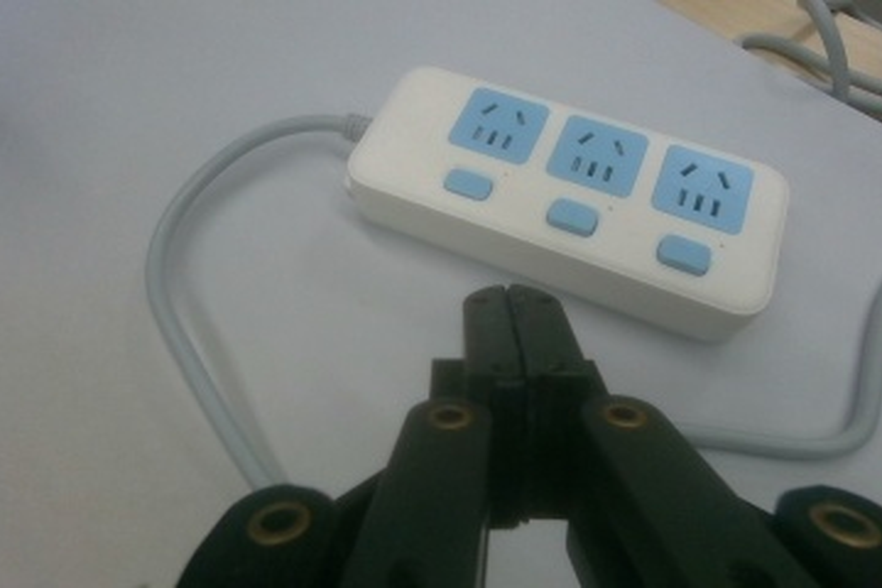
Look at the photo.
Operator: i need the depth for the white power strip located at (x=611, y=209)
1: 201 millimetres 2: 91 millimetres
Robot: 1: 201 millimetres
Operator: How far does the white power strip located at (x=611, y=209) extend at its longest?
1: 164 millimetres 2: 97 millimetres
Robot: 1: 164 millimetres
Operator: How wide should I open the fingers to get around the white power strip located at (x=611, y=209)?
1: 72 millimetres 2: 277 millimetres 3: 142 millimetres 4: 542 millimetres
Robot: 1: 72 millimetres
